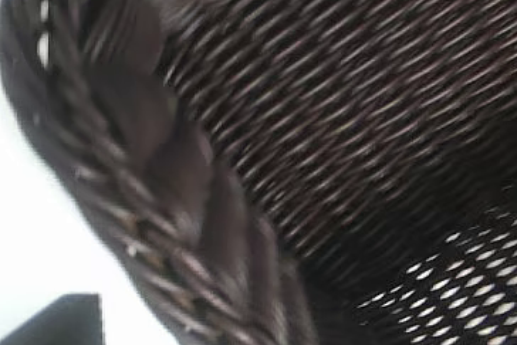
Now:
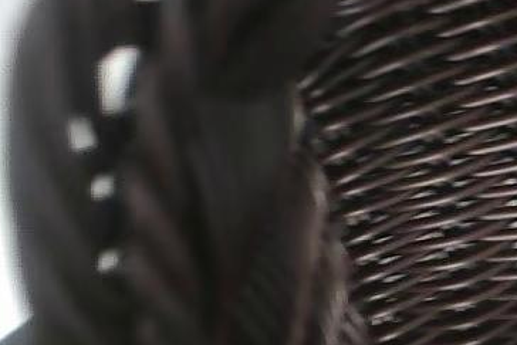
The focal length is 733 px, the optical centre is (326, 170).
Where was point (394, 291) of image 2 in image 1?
[278, 194]
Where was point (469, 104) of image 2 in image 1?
[280, 57]
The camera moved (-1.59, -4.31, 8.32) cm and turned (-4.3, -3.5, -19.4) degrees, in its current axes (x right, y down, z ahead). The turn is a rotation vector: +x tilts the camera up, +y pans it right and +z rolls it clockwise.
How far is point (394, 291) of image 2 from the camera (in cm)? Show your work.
Match in image 1: (278, 194)
Lens distortion: small
Without the rotation = (278, 194) rotated by (4.3, 3.5, 19.4) degrees = (326, 130)
Shift in y = 130 - 291 = -161 px
Pixels from centre = 130 - 170 = -40 px
Depth = (focal length * move down - pixels from centre * move ahead) / shift = (733 * (-4.31) - (-40) * 8.32) / (-161) = (-3159.23 - (-332.8)) / (-161) = -2826.43 / (-161) = 17.6 cm
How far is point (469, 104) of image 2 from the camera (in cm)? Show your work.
Match in image 1: (280, 57)
Lens distortion: small
Without the rotation = (280, 57) rotated by (4.3, 3.5, 19.4) degrees = (374, 0)
Shift in y = 0 - 104 = -104 px
Pixels from centre = 0 - 170 = -170 px
Depth = (focal length * move down - pixels from centre * move ahead) / shift = (733 * (-4.31) - (-170) * 8.32) / (-104) = (-3159.23 - (-1414.4)) / (-104) = -1744.83 / (-104) = 16.8 cm
